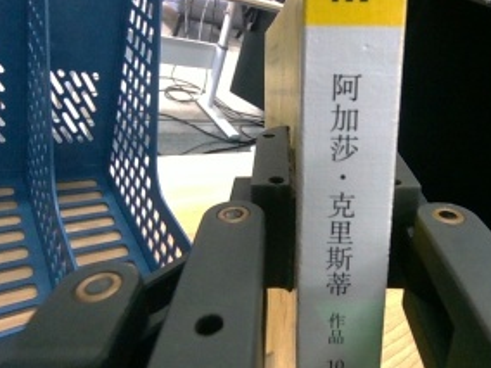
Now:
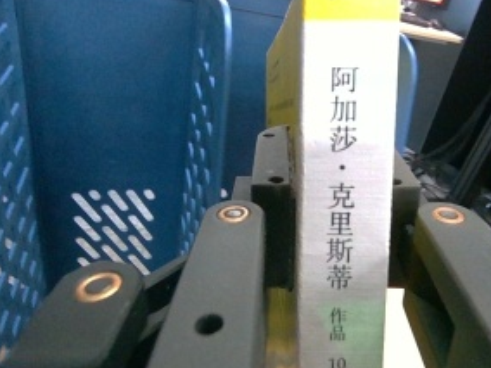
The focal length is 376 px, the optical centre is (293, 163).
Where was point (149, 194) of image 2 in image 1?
[0, 68]
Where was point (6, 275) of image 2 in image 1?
out of view
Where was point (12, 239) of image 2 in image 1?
out of view
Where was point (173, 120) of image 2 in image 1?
[15, 9]
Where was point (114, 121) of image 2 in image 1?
out of view
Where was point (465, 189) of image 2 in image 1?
hidden
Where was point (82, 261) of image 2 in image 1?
out of view
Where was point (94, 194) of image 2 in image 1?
out of view
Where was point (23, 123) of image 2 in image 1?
out of view
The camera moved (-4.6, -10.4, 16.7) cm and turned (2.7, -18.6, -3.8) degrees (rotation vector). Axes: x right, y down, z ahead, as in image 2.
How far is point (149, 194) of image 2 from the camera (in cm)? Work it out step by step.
In image 1: (0, 68)
Lens distortion: small
With the camera's turn undone = (0, 68) rotated by (-2.7, 18.6, 3.8) degrees = (168, 88)
Shift in y = 88 − 194 = -106 px
Pixels from centre = 88 − 163 = -75 px
Depth = (focal length × move down − pixels from centre × move ahead) / shift = (376 × (-10.4) − (-75) × 16.7) / (-106) = (-3910.4 − (-1252.5)) / (-106) = -2657.9 / (-106) = 25.1 cm
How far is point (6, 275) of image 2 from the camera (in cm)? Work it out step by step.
In image 1: out of view, so can't triangulate
Depth ≈ 16.4 cm
